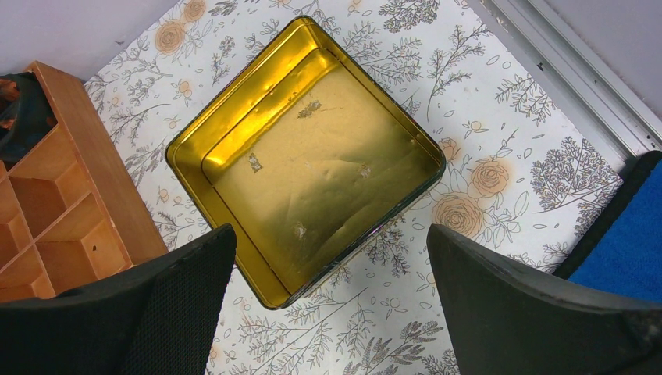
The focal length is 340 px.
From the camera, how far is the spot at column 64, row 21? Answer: The depth is 34.0 cm.
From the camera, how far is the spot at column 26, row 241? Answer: The depth is 38.7 cm.
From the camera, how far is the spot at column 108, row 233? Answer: The depth is 35.4 cm.
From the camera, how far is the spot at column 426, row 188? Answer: The depth is 23.2 cm.
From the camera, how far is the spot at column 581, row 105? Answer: The depth is 27.0 cm.
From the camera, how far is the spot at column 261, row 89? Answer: The depth is 31.0 cm.
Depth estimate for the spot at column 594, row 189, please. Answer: Around 24.5 cm.
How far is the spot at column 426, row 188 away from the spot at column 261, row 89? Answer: Around 17.8 cm, point to point.
